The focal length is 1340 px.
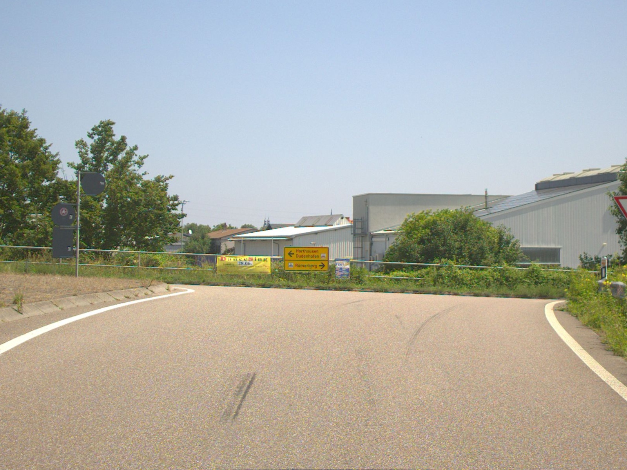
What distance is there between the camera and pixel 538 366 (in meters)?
14.1

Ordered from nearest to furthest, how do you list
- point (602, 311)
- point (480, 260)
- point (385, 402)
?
point (385, 402), point (602, 311), point (480, 260)

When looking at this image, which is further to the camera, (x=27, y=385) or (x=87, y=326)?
(x=87, y=326)

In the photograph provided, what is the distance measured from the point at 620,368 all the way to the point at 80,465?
7.98m

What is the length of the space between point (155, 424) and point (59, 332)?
6407 mm

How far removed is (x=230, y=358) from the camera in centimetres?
1342

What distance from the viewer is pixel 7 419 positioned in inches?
369

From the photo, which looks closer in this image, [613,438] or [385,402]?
[613,438]

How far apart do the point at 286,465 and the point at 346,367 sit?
4.92m

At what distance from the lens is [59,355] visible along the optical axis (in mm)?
13156

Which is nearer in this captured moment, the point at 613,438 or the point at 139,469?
the point at 139,469

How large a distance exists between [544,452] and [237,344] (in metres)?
6.55

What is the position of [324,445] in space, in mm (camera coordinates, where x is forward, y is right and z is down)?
(8870, 70, 1380)

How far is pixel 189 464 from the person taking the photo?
26.3ft

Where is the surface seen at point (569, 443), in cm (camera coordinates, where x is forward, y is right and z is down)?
(925, 177, 143)

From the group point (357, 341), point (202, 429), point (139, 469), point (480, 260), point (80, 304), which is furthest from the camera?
point (480, 260)

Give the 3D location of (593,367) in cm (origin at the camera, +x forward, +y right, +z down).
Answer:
(1432, 298, 141)

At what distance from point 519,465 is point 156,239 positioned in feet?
160

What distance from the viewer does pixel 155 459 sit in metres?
8.25

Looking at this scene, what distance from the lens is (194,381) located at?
11591 mm

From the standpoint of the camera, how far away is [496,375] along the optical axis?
13064mm

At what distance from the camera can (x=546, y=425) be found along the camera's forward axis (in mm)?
10081

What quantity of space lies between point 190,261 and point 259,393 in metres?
42.8
